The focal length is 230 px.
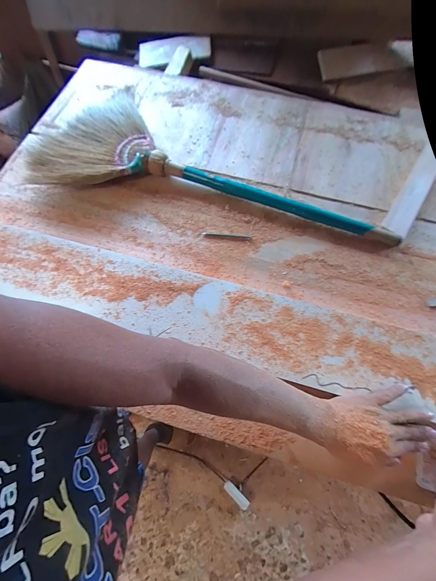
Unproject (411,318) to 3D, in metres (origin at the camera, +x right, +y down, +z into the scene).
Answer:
(0.352, 0.052, 0.424)

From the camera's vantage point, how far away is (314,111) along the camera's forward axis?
0.59 meters

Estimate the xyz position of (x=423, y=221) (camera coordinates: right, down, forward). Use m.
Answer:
(0.436, -0.147, 0.496)

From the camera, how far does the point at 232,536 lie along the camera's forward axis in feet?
3.09

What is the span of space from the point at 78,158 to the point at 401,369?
70.3 cm

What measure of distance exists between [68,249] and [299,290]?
1.446 feet

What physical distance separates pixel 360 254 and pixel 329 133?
12.78 inches

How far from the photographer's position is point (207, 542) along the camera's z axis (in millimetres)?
929

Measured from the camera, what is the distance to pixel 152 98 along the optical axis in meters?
0.61

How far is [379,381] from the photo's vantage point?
37.3 centimetres

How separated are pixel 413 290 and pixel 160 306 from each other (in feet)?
1.55

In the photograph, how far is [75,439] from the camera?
0.24m

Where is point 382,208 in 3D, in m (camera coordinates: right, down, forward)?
(0.352, -0.177, 0.501)

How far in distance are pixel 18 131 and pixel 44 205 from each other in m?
1.40

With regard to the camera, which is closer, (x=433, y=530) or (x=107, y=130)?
(x=433, y=530)

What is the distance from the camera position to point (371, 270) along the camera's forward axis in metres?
0.46

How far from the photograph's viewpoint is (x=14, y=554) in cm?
16.3

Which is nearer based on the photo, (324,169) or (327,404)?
(327,404)

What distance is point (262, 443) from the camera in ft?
1.19

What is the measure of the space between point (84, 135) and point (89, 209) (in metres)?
0.16

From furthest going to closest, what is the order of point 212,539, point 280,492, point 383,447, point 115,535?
point 280,492 > point 212,539 > point 383,447 > point 115,535

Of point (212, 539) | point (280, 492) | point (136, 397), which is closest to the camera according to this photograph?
point (136, 397)

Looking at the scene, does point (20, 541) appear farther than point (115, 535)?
No
